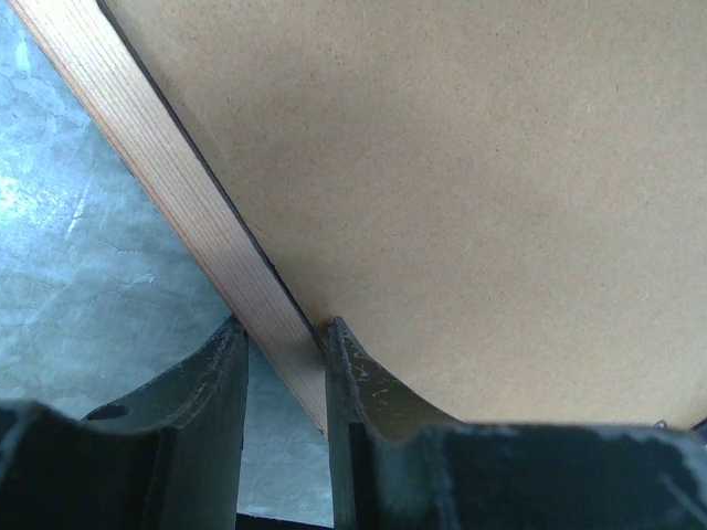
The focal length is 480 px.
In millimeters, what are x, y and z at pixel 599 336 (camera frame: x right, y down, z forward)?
(106, 31, 216)

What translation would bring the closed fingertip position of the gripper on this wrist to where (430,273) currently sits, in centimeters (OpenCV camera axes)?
(4.7, -1.5, 2.4)

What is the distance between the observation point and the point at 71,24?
0.335ft

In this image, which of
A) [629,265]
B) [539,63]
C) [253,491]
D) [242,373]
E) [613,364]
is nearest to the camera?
[242,373]

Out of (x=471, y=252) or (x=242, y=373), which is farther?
(x=471, y=252)

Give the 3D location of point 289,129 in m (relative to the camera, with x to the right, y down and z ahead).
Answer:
(-0.018, -0.039, 0.136)

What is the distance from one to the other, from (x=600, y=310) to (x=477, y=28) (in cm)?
13.0

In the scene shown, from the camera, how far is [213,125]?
0.127 meters

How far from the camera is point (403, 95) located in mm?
144

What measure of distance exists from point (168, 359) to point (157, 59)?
0.089m

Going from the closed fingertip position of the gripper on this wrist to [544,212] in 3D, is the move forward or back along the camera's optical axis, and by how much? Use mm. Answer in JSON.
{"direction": "forward", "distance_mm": 32}

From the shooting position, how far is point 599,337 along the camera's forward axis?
0.711ft

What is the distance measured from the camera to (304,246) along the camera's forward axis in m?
0.151

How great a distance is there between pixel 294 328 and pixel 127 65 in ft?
0.295

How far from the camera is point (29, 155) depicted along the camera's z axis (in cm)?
11.4

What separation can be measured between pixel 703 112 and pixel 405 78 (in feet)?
0.403

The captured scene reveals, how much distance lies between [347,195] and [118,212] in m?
0.067

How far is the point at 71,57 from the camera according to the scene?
105mm

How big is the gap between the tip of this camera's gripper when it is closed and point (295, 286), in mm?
13

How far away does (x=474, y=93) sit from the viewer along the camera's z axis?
0.153 metres

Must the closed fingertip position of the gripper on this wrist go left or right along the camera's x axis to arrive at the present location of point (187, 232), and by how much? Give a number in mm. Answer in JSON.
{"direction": "left", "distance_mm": 26}

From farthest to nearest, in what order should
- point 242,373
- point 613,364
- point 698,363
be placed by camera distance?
point 698,363 → point 613,364 → point 242,373

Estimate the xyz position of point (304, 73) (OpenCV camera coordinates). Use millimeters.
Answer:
(-14, -53, 131)

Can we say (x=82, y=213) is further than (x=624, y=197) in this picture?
No

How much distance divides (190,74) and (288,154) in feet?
0.112

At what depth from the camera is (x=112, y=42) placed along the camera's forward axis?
0.351 ft

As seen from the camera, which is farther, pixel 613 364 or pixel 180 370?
pixel 613 364
